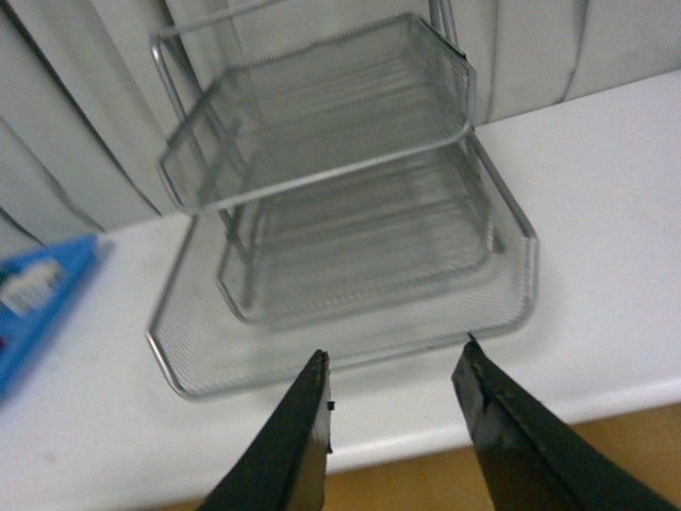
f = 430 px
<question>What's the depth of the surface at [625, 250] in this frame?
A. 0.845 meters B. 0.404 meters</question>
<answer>B.</answer>
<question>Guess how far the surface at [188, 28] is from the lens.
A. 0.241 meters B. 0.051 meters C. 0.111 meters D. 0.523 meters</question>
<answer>D.</answer>
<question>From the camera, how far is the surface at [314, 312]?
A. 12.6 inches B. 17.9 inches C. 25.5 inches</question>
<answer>B.</answer>
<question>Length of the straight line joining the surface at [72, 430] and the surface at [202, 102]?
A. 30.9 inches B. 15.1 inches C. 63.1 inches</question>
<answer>B.</answer>
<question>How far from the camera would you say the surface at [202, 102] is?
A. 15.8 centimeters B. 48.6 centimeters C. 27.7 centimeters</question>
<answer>B.</answer>
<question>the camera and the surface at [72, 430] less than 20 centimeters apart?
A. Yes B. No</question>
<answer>B.</answer>
